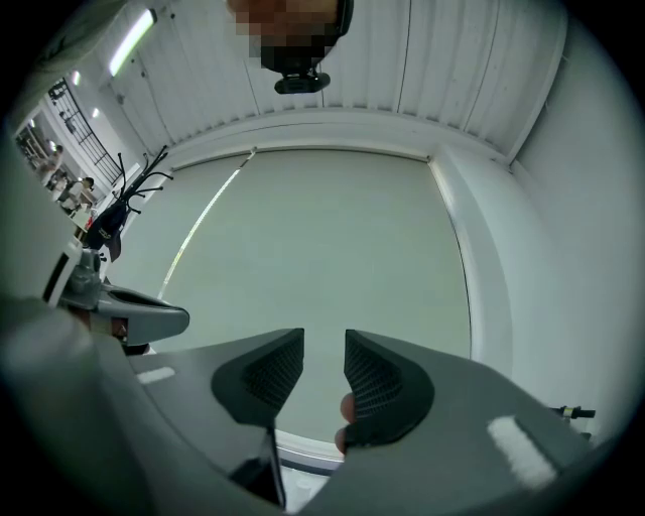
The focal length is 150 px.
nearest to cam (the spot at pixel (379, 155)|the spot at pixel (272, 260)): spot at pixel (272, 260)
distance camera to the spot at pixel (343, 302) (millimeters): 610
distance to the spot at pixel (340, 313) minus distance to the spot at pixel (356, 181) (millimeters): -388
